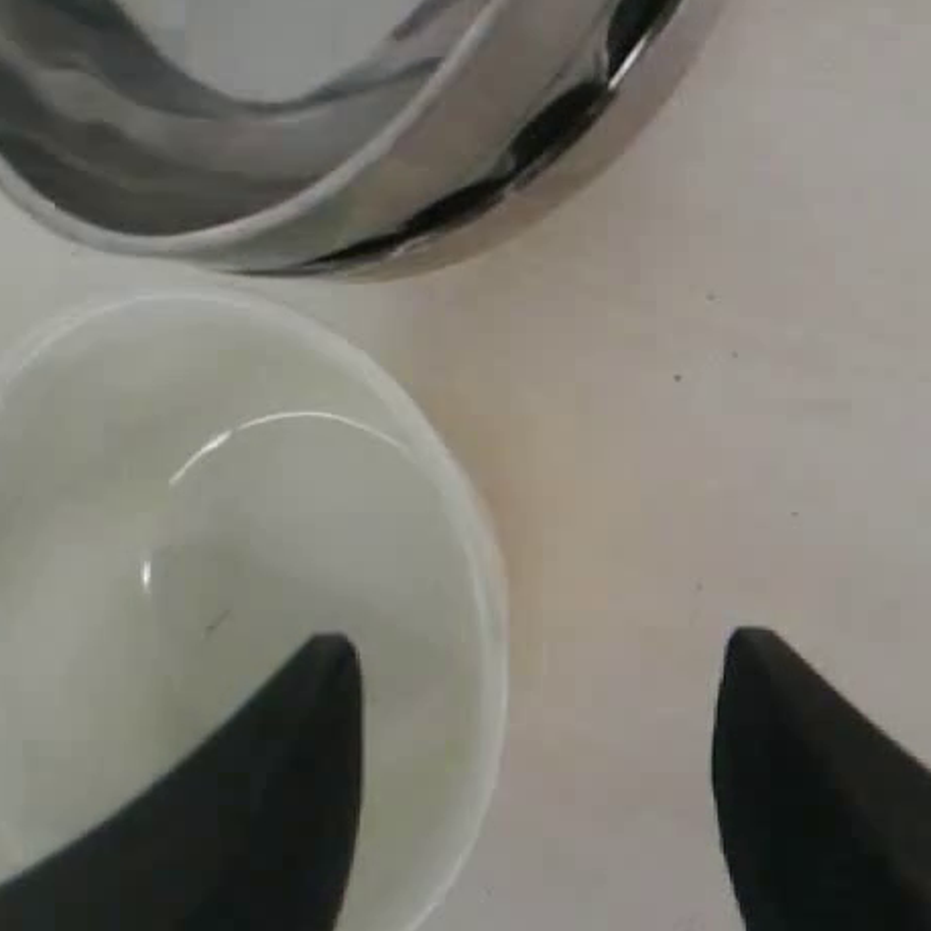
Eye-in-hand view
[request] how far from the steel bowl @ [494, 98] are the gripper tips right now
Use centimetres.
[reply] Roughly 7.2 centimetres.
